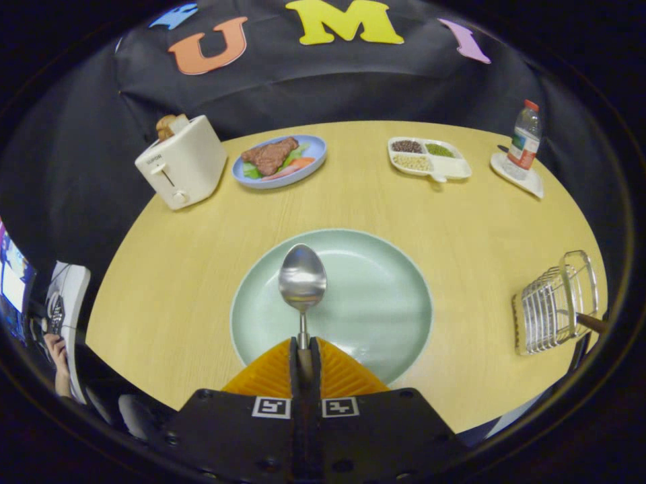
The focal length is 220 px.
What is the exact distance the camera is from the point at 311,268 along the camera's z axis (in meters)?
0.17

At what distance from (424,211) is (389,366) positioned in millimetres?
245

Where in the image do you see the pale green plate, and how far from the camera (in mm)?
(385,296), 214 mm

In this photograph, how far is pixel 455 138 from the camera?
447mm

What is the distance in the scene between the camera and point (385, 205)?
0.31 m

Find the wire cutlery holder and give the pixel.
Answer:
[550,312]

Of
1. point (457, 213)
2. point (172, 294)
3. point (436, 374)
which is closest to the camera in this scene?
point (436, 374)

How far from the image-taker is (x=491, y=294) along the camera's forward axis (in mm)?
193

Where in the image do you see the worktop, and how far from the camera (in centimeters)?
[177,282], 26.1 centimeters

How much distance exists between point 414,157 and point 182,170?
1.410 feet

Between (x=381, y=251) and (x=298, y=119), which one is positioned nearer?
(x=381, y=251)

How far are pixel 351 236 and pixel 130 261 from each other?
1.389 feet

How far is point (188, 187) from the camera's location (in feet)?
1.10

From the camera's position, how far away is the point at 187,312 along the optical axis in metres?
0.23

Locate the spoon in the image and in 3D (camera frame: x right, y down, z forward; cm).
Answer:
[302, 279], at (-1.5, 3.2, 16.0)

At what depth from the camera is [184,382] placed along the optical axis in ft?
0.53

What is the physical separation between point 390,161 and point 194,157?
37.5 cm

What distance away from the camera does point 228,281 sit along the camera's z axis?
0.26m

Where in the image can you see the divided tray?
[429,159]

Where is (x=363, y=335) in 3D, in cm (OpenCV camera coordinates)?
(4.1, 10.3, 19.1)

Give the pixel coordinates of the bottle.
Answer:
(525, 136)

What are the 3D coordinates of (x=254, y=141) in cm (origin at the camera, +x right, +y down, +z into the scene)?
(-20.5, -35.4, 57.0)

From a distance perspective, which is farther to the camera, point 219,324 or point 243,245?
point 243,245
